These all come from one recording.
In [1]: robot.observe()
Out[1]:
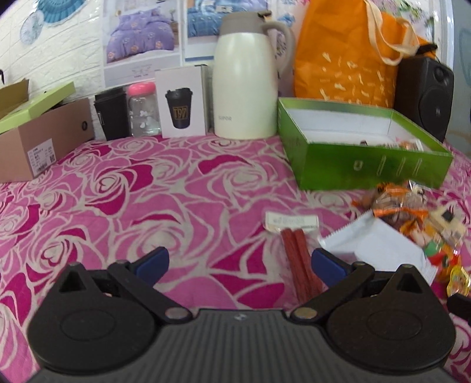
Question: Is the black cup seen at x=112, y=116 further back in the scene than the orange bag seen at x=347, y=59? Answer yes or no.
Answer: Yes

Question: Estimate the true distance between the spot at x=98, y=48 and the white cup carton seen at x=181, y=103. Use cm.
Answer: About 30.2 cm

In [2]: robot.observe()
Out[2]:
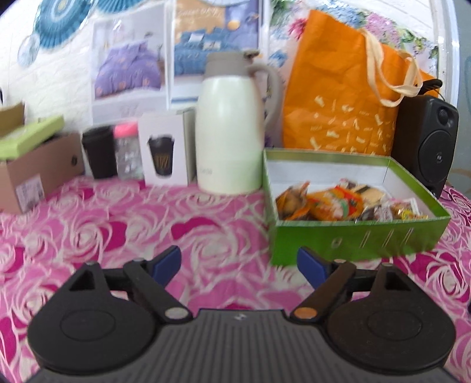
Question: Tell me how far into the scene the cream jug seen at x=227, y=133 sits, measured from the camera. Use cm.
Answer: About 35.2 cm

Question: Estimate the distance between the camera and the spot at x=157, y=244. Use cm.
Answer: About 26.2 cm

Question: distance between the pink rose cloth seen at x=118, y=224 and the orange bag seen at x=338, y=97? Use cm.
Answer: About 44.7 cm

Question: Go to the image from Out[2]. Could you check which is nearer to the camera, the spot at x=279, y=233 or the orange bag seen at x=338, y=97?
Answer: The spot at x=279, y=233

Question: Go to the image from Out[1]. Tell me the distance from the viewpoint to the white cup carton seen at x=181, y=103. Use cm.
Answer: About 39.2 cm

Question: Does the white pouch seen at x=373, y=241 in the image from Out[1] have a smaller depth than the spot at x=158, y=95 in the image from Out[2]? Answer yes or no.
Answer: Yes

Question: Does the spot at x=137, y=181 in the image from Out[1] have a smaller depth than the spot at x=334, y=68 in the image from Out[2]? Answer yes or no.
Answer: Yes

